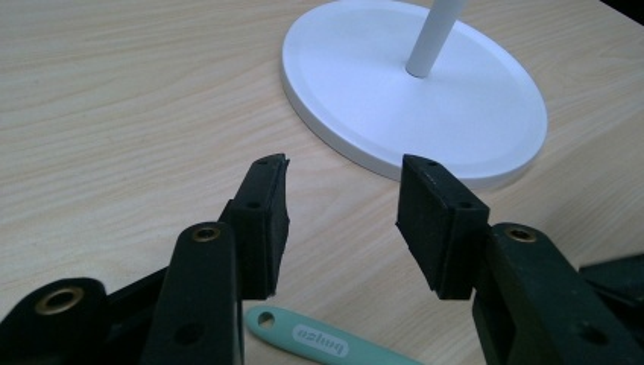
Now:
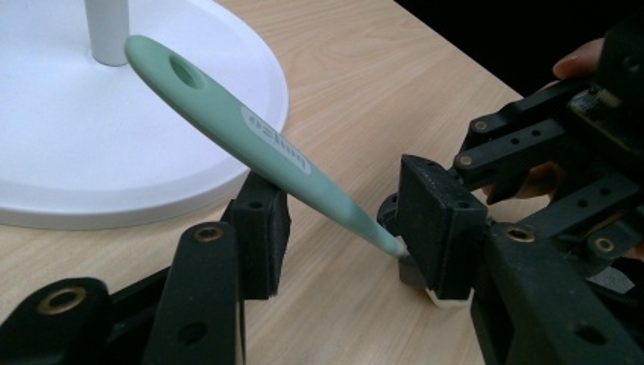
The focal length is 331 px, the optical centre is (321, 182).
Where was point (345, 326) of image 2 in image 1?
hidden
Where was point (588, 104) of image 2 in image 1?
out of view
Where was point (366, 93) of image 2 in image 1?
[609, 111]
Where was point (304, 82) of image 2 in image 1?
[549, 98]
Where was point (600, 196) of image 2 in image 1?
out of view
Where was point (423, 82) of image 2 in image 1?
out of view
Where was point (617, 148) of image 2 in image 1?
out of view
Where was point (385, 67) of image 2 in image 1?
[625, 87]
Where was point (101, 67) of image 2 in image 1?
[414, 77]
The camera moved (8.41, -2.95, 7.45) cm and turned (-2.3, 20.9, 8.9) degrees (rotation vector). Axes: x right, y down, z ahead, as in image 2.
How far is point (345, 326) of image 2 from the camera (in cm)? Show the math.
Match in image 1: hidden, so can't triangulate
Depth ≈ 15.5 cm
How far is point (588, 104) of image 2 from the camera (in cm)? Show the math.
Match in image 1: out of view, so can't triangulate
Depth ≈ 14.4 cm
